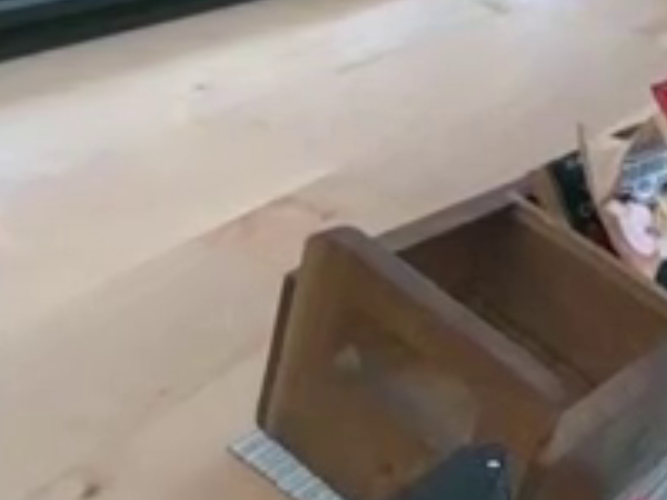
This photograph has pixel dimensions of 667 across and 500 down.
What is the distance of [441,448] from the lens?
0.25 m

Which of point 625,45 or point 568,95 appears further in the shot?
point 625,45

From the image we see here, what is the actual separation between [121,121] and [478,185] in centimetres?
12.8

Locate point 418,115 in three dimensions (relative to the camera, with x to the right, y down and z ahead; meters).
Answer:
(0.036, -0.056, 0.456)

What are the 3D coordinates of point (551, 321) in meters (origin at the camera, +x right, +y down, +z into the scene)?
(0.063, 0.021, 0.307)

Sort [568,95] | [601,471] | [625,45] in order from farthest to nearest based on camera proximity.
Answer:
[625,45], [568,95], [601,471]

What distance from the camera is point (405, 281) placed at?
0.25 metres

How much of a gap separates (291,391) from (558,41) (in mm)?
333

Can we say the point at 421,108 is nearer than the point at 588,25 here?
Yes

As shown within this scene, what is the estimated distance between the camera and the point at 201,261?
13.61 inches

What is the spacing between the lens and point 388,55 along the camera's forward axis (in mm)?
496

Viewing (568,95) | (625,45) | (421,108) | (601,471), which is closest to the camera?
(601,471)

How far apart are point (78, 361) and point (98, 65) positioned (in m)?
0.17

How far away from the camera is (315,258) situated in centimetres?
26.1

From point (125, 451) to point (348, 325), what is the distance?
63mm

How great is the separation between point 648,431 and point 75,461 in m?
0.14

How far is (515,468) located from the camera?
0.775 feet

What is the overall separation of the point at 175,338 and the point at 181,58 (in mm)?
170

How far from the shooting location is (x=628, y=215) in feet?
1.03

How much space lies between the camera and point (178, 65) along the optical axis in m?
0.45

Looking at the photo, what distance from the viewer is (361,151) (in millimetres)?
421

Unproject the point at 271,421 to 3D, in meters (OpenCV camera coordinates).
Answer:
(-0.014, 0.044, 0.289)
